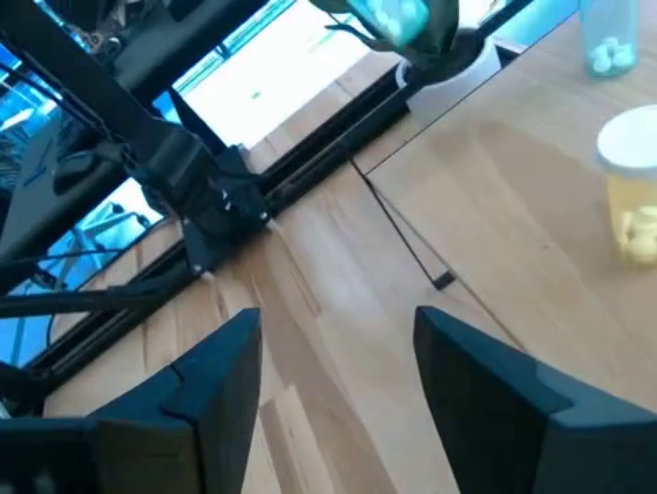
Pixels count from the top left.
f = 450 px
Prompt: sideways move needed to align with the bottle near (610, 21)? Say it as you would aloud.
Response: Right by one hundred thirty-nine millimetres.

Prompt: How much lateral travel brings the tool tip in line with the cap near (649, 142)? Say it as you would aloud.
Response: Right by ninety-seven millimetres.

Prompt: Is the cap near (649, 142) higher or lower than the gripper's aim point in the wrist camera, and by what distance? Say it as you would aloud.
Response: Up by thirty-eight millimetres.

Prompt: How far forward, along the gripper's axis, is the bottle near (610, 21) from the tips of the jaws? Say it as you would aloud.
Response: One hundred forty-four millimetres.

Prompt: Let me know the depth of the cap near (649, 142). Say it as you would aloud.
Response: One hundred thirty-seven millimetres.

Prompt: Is moving up or moving down in the wrist cam view what aims the gripper at the bottle near (610, 21)?
Response: Up.

